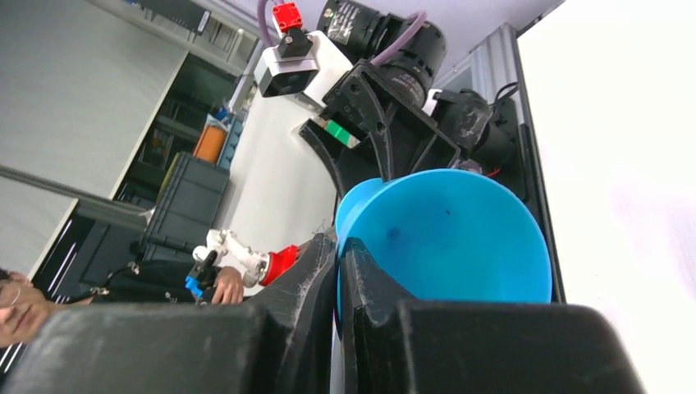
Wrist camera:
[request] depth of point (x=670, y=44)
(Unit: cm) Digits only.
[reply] 41.1
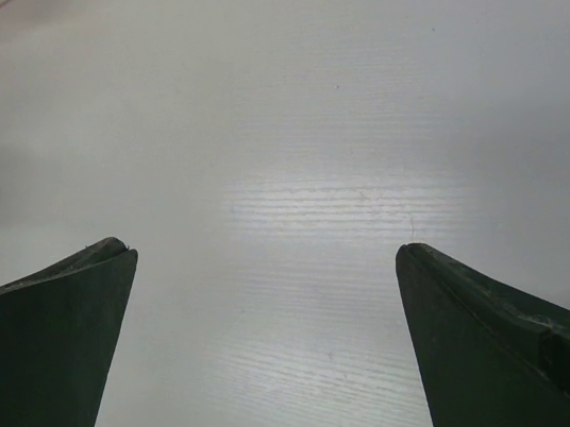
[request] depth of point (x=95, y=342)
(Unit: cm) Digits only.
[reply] 11.9
